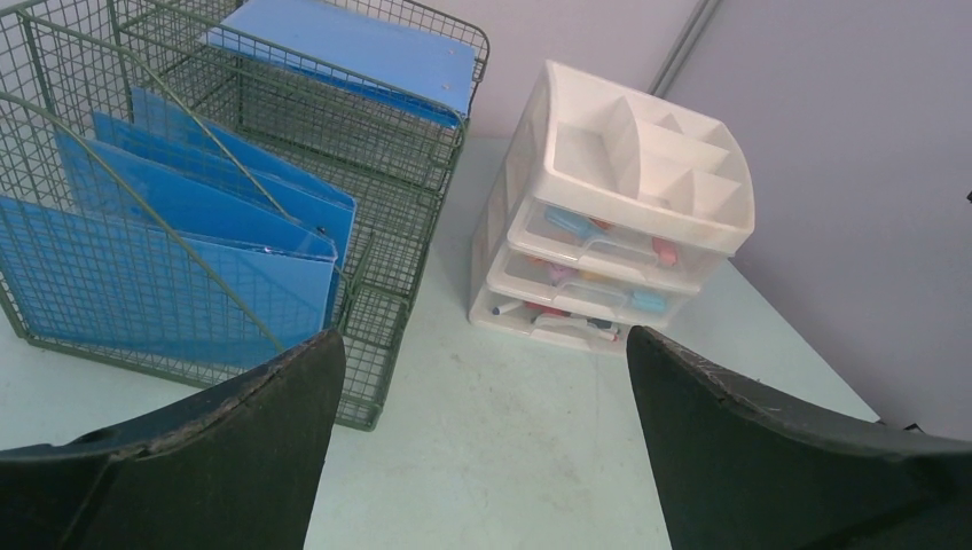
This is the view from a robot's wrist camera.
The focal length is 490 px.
From the end effector fingertips to the blue folder @ x=416, y=60 it is 41.3 cm.
